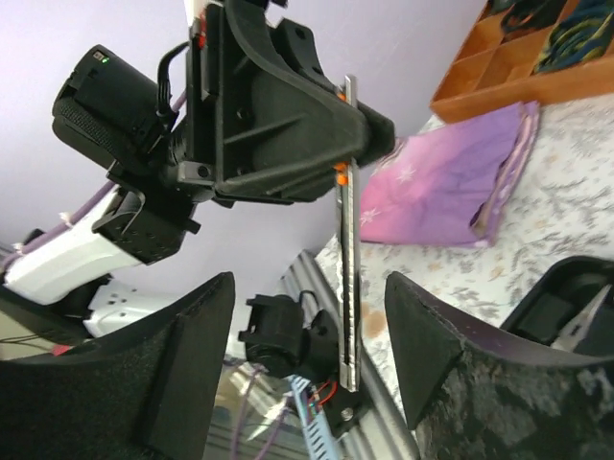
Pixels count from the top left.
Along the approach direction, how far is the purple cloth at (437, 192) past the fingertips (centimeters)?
29.4 centimeters

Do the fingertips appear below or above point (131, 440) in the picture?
above

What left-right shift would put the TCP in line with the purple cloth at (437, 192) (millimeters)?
174 millimeters right

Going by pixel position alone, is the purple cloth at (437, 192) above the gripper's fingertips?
yes

